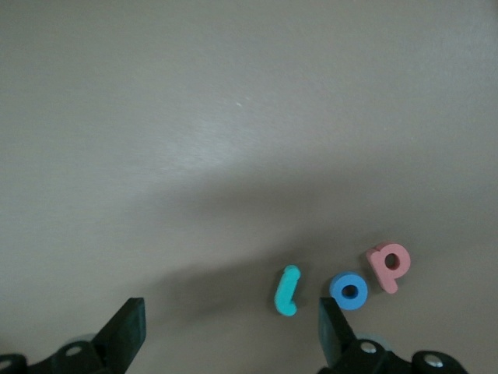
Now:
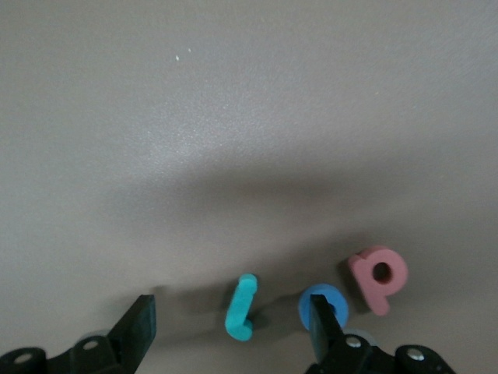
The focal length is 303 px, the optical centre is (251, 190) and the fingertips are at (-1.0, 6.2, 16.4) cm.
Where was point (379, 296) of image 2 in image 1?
[390, 279]
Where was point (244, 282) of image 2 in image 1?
[289, 271]
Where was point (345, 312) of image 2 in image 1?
[364, 291]
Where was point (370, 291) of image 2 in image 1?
[383, 275]
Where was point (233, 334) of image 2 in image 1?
[281, 310]
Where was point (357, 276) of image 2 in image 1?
[373, 265]
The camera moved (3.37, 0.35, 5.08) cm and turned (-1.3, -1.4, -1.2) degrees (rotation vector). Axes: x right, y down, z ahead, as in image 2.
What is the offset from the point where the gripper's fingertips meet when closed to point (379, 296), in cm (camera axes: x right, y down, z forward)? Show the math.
In image 1: (390, 279)
Lens distortion: small
Without the rotation = (390, 279) rotated by (1.3, 1.4, 1.2) degrees = (396, 276)
Parallax in y = 276 - 296 = -20 px
Pixels from centre = 276 - 190 = 86 px
Depth = (focal length * move down - pixels from centre * move ahead) / parallax = (303 * 0.35 - 86 * 5.08) / (-20) = (106.05 - 436.88) / (-20) = -330.83 / (-20) = 16.5 cm
Right of the camera = (x - centre x) * depth / focal length = (379 - 251) * 16.5 / 303 = 7.0 cm
Down from the camera = (y - centre y) * depth / focal length = (296 - 190) * 16.5 / 303 = 5.8 cm
Offset = (right, down, depth) - fingertips = (7.0, 5.8, 16.5) - (-1.0, 6.2, 16.4) = (8.0, -0.4, 0.1) cm
Would the fingertips close on that exact spot? no
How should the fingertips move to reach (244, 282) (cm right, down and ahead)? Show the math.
In image 1: (289, 271)
Lens distortion: small
Without the rotation = (289, 271) rotated by (1.3, 1.4, 1.2) degrees = (295, 265)
Parallax in x = 295 - 244 = 51 px
Pixels from centre = 295 - 251 = 44 px
Depth = (focal length * move right - pixels from centre * move ahead) / parallax = (303 * 3.37 - 44 * 5.08) / 51 = (1021.11 - 223.52) / 51 = 797.59 / 51 = 15.6 cm
Right of the camera = (x - centre x) * depth / focal length = (244 - 251) * 15.6 / 303 = -0.4 cm
Down from the camera = (y - centre y) * depth / focal length = (282 - 190) * 15.6 / 303 = 4.7 cm
Offset = (right, down, depth) - fingertips = (-0.4, 4.7, 15.6) - (-1.0, 6.2, 16.4) = (0.6, -1.5, -0.8) cm
Would the fingertips close on that exact spot? maybe
